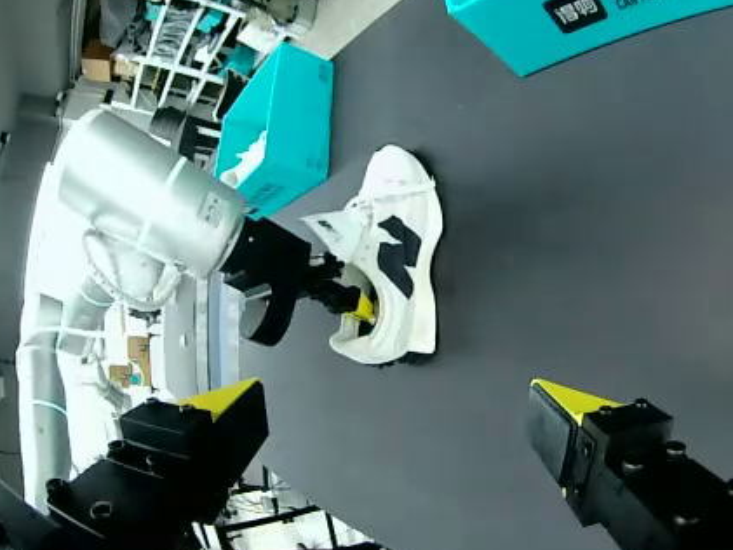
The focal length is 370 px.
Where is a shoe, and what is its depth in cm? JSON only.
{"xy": [387, 232], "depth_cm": 43.8}
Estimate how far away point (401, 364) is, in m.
0.49
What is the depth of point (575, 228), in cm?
33.5
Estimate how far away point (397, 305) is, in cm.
42.5
